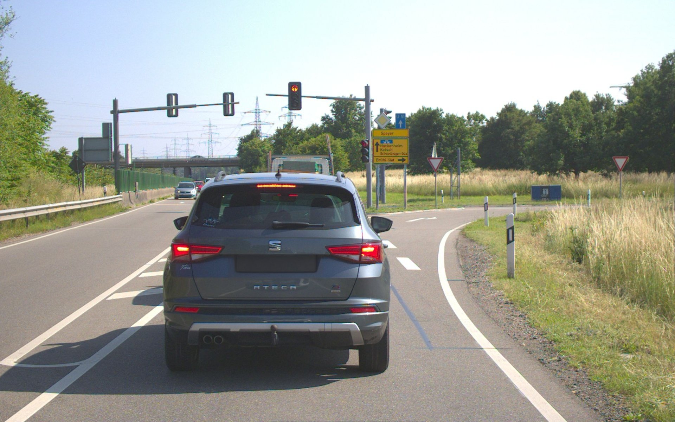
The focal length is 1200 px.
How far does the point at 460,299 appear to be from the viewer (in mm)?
16163

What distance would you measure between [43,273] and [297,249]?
11852 millimetres

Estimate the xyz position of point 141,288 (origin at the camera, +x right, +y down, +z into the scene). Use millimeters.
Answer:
(-2778, 1169, 17289)

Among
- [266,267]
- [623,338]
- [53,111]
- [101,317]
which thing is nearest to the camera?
[266,267]

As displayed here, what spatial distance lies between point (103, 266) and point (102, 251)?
461 cm

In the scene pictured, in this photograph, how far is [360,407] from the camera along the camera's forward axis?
8272 mm

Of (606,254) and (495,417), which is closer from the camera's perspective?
(495,417)

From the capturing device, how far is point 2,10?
43198 mm

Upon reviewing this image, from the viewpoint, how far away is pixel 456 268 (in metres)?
21.9

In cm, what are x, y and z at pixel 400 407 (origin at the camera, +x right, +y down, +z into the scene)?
(45, 137, 826)

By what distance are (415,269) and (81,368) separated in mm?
12113

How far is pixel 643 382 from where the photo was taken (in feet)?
30.4

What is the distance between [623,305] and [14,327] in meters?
7.84

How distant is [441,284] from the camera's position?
1853 cm

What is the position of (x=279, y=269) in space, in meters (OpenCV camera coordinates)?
(-0.41, 0.46, 8.96)

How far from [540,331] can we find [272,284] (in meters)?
4.90

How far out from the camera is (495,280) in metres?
19.7

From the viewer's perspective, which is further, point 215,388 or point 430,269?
point 430,269

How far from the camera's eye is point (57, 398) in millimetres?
8586

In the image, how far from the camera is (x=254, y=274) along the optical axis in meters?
8.96

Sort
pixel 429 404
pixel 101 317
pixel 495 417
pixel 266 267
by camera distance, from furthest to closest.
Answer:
pixel 101 317 → pixel 266 267 → pixel 429 404 → pixel 495 417

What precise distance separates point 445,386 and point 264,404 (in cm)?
153
